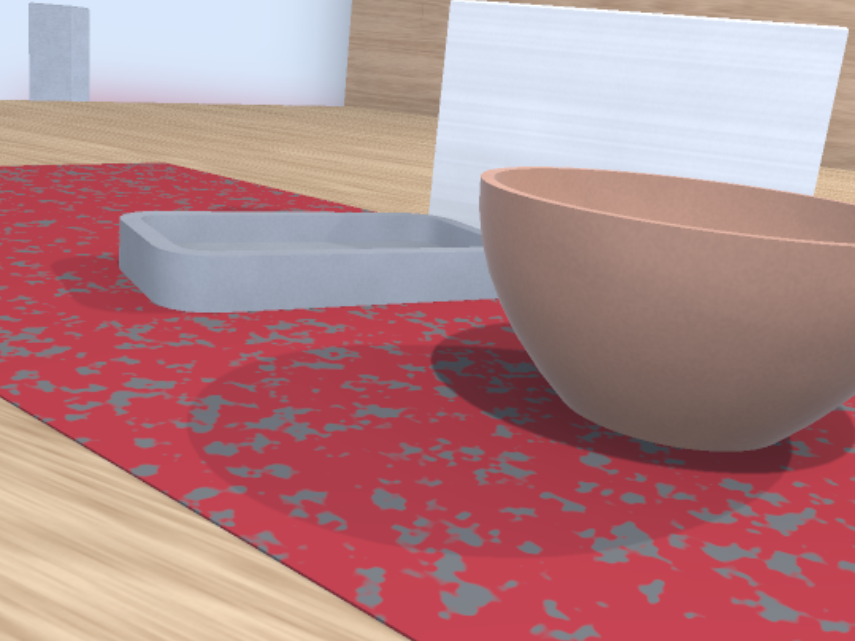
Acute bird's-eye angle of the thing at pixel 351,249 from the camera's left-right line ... 31 deg
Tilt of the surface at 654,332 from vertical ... 21 deg
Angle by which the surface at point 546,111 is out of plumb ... 0 deg
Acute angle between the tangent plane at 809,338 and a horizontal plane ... 71 deg
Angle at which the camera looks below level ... 16 deg
